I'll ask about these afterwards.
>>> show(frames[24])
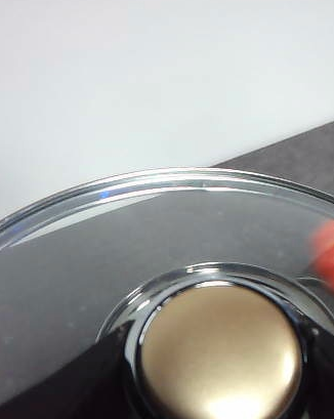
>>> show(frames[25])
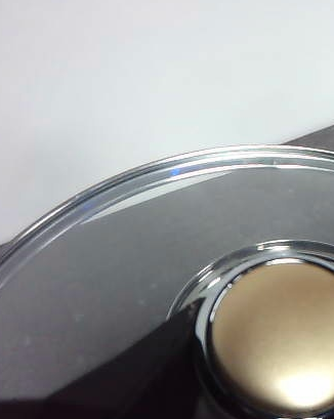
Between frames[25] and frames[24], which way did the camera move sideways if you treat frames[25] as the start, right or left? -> right
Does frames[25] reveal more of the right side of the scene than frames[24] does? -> no
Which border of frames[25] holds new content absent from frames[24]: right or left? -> left
